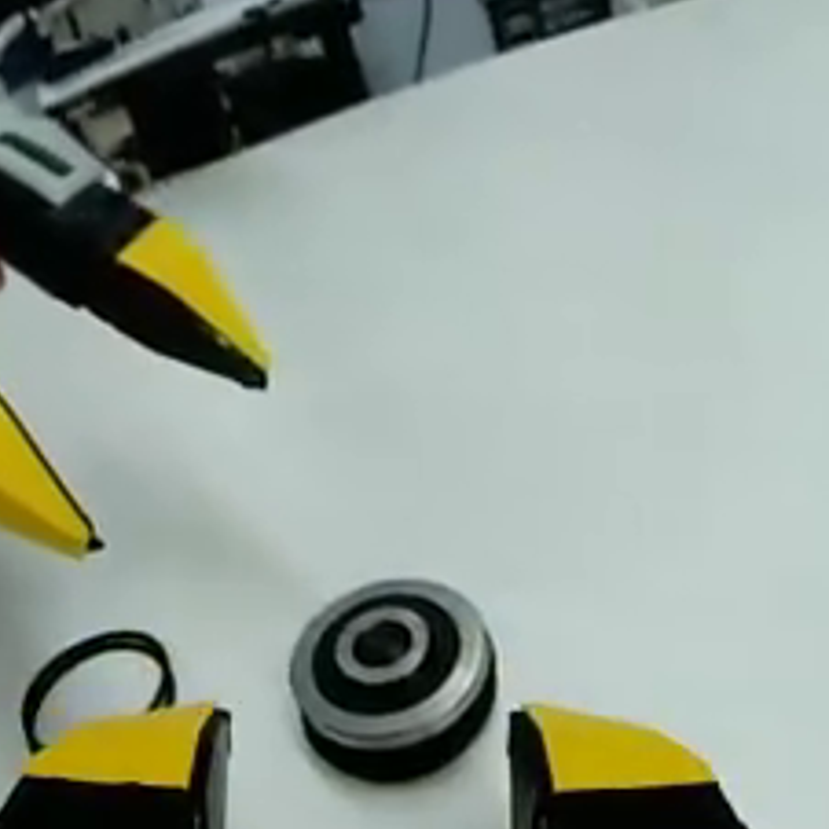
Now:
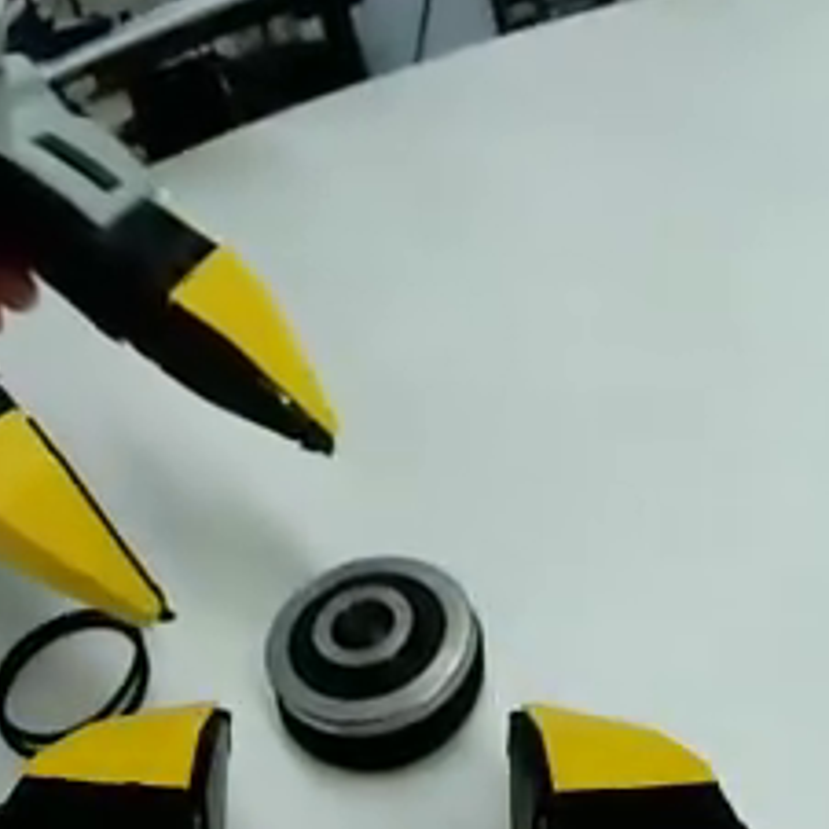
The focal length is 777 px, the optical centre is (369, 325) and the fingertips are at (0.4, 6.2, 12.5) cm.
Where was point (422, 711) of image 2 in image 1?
[439, 725]
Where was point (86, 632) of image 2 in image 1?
[112, 654]
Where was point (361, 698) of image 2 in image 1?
[381, 714]
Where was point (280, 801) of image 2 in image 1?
[301, 812]
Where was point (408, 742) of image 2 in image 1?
[425, 755]
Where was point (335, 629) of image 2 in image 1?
[356, 648]
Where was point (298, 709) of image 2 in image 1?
[322, 725]
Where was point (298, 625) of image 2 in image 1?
[321, 645]
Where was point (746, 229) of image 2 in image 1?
[742, 247]
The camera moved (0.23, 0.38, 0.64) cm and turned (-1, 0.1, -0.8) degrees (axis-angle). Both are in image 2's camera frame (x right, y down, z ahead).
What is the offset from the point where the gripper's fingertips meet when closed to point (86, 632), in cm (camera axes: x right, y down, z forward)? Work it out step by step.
Same point in image 1: (112, 654)
Lens distortion: too large to triangulate
Depth by eye: about 18.2 cm
Right of the camera: about -7.4 cm
Down from the camera: about 8.0 cm
Offset = (right, down, depth) - fingertips = (-7.4, 8.0, 18.2) - (0.4, 6.2, 12.5) = (-7.8, 1.8, 5.7) cm
Between the fingers? no
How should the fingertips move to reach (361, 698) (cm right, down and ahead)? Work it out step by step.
Same point in image 1: (381, 714)
Lens distortion: too large to triangulate
Depth by eye: about 13.1 cm
Right of the camera: about -0.1 cm
Down from the camera: about 6.8 cm
Offset = (right, down, depth) - fingertips = (-0.1, 6.8, 13.1) - (0.4, 6.2, 12.5) = (-0.5, 0.6, 0.6) cm
Between the fingers? maybe
